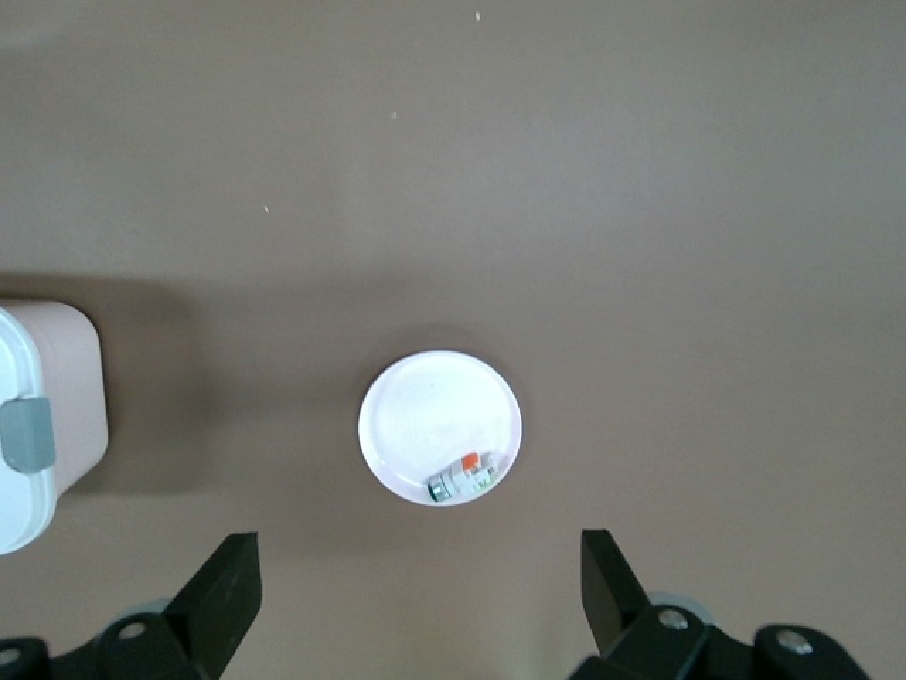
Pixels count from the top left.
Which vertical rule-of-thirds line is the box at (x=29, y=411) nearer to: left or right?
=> Left.
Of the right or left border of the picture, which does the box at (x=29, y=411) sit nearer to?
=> Left.
